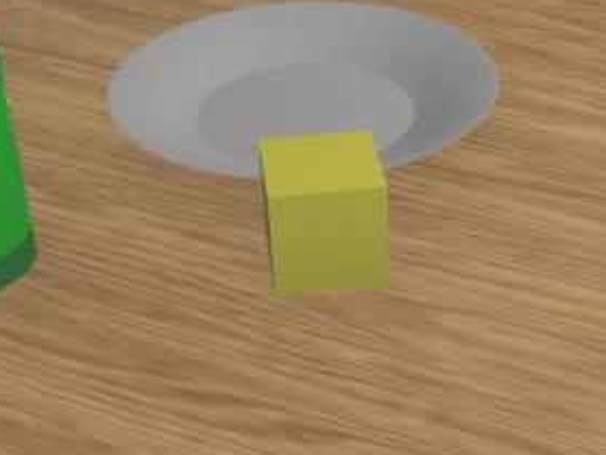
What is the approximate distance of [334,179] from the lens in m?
0.560

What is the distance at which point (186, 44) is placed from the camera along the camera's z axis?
747 mm

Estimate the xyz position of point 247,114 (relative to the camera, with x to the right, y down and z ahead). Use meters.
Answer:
(-0.028, -0.058, 0.706)

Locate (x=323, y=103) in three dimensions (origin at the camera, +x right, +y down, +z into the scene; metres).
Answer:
(0.011, -0.064, 0.712)

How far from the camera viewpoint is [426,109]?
69.6 cm

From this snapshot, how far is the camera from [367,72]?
74.0 centimetres

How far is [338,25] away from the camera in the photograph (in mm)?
765

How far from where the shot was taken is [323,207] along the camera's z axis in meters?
0.556

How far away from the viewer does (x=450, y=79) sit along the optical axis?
2.328ft

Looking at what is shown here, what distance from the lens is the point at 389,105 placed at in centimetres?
70.7

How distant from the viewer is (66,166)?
677mm
